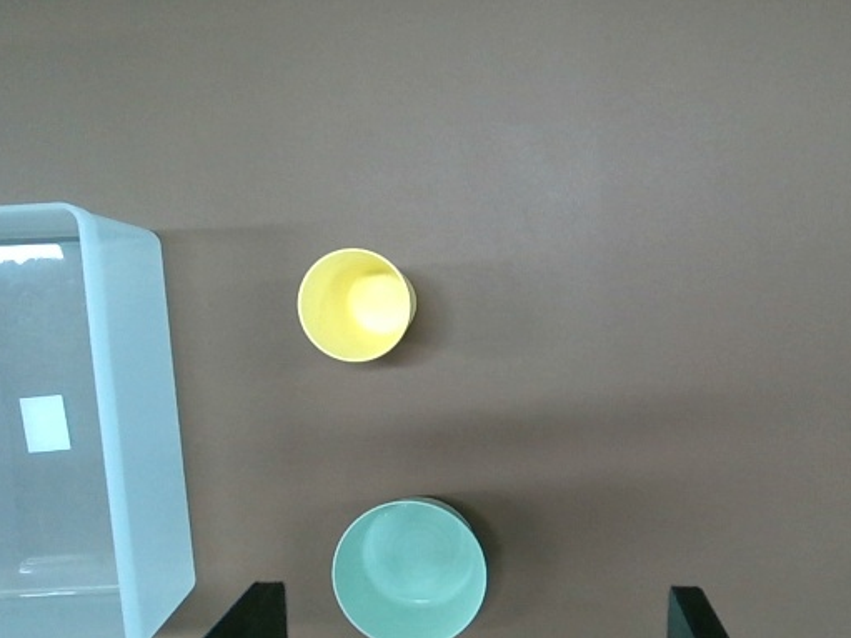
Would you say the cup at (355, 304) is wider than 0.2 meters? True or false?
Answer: False.
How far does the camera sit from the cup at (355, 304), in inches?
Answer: The depth is 20.0 inches.
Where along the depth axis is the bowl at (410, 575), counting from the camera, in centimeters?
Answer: That's 53.8 centimeters.
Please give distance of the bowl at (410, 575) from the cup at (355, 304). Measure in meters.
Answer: Close to 0.230 meters.
